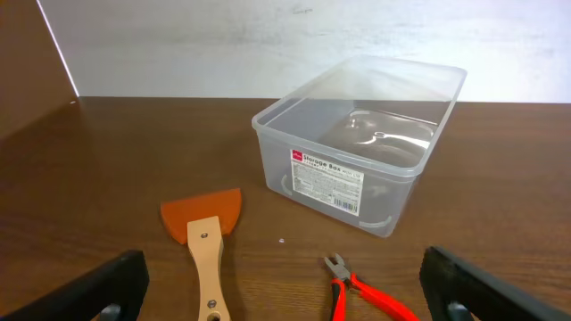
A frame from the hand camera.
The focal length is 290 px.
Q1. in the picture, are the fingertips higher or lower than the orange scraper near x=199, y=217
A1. lower

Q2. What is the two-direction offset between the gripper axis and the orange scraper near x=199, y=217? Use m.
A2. left: 0.098, down: 0.130

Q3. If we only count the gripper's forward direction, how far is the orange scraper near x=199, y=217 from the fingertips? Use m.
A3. 0.198

